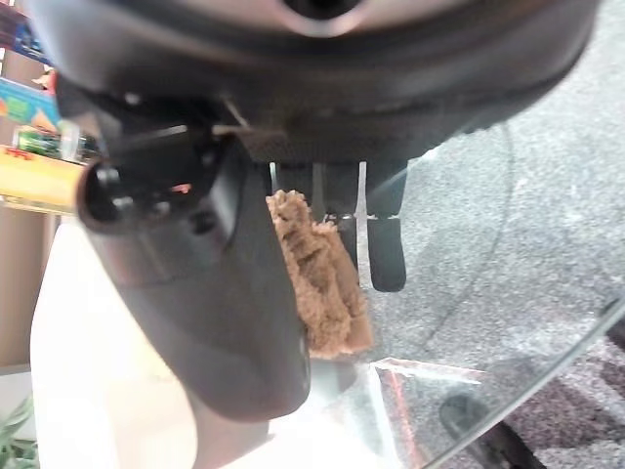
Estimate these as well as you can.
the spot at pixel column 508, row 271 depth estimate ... 46.1 cm.
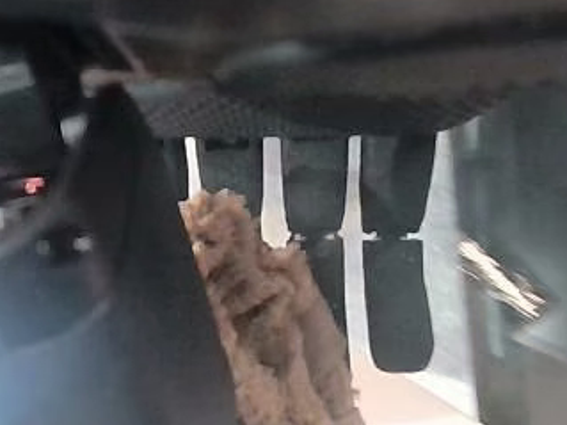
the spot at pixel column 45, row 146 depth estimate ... 6.2 cm.
